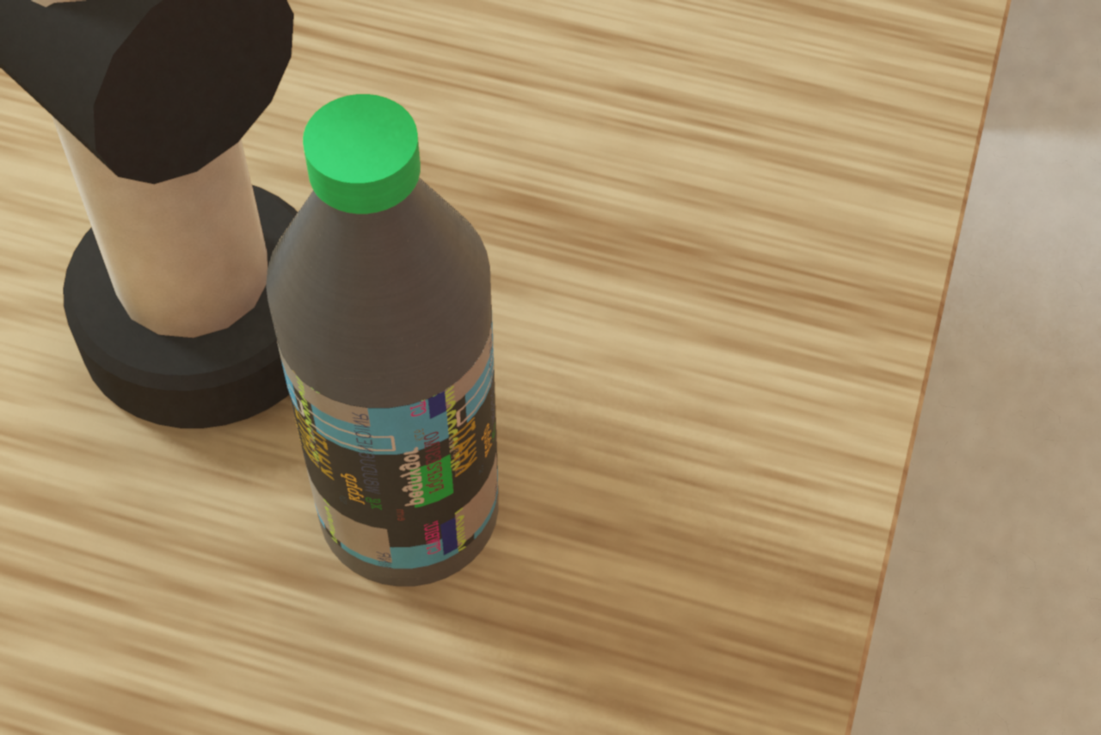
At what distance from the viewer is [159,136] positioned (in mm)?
505

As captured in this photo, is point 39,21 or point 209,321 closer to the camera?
point 39,21

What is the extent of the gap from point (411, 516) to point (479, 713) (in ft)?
0.243

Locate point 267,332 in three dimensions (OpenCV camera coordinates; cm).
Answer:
(-10.2, -1.3, 62.0)

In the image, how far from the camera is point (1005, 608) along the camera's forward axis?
1466mm

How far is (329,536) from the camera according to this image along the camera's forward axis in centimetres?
60.2

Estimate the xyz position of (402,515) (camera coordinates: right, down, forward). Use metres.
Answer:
(-0.048, 0.048, 0.559)

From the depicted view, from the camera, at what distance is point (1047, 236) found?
1675 millimetres

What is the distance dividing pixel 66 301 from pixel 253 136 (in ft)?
0.402

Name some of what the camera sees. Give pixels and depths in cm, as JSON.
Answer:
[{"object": "bottle", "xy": [387, 350], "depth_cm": 48.0}]

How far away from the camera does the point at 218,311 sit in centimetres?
61.1

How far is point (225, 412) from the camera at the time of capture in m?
0.628

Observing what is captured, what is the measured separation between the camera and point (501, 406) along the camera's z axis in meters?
0.645

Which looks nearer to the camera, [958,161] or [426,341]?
[426,341]

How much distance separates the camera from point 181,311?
1.984 feet

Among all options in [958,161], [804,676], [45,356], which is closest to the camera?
[804,676]

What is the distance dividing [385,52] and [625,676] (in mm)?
300

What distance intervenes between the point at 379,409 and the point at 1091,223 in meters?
1.326
